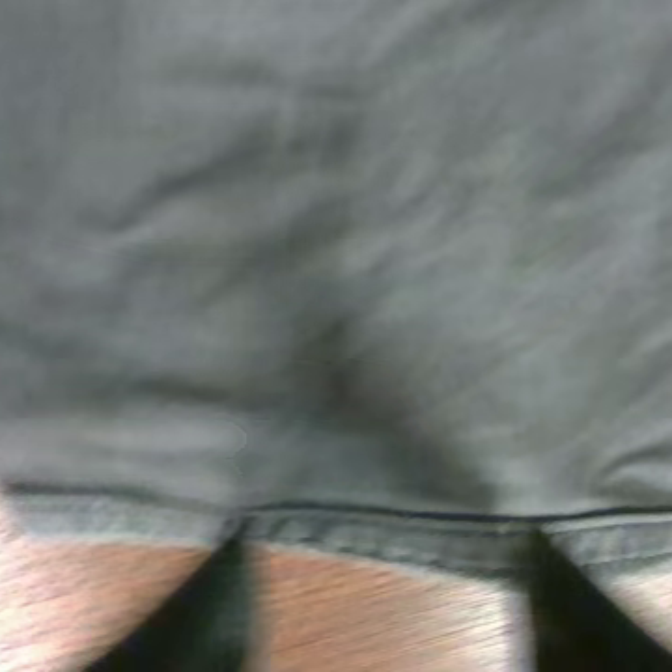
Where does the grey cloth at column 417, row 273 sit laterally compared with the fingertips? Reply in plain English. -> It comes to 0.5 cm to the right.
How deep is the grey cloth at column 417, row 273 relative to the fingertips, in the gripper's pointing direction? Reply in plain English. -> 1.8 cm.
wrist view, how much up or down to line the jaws with the grey cloth at column 417, row 273? Reply in plain English. -> Roughly 4.0 cm up.
